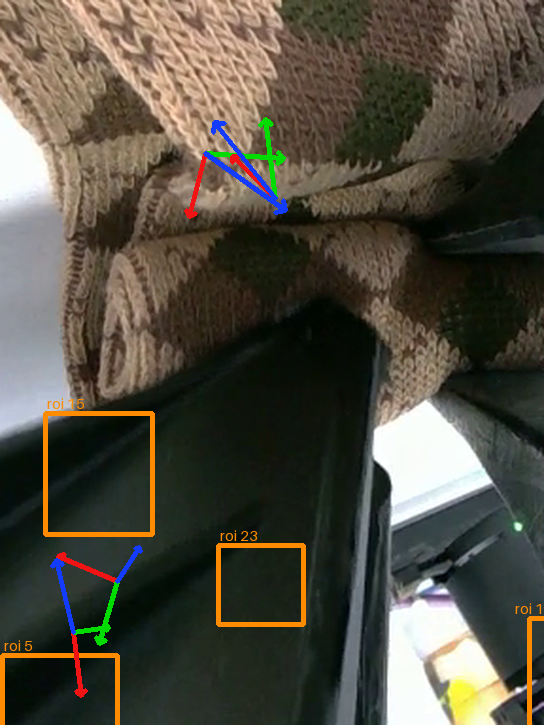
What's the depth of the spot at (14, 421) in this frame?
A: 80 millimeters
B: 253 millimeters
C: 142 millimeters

C: 142 millimeters

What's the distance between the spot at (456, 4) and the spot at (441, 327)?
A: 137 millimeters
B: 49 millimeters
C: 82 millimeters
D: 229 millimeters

B: 49 millimeters

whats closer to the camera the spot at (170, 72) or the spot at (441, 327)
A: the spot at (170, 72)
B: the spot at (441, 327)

A: the spot at (170, 72)

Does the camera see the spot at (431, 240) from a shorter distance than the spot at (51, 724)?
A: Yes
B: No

B: No

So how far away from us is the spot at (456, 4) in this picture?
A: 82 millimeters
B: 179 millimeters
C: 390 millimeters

A: 82 millimeters

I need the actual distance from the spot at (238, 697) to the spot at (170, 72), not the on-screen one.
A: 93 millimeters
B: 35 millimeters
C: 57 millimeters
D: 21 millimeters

C: 57 millimeters

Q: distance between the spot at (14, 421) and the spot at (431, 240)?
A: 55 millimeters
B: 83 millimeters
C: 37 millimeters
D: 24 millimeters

B: 83 millimeters

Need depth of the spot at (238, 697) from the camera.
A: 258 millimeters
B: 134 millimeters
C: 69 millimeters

C: 69 millimeters

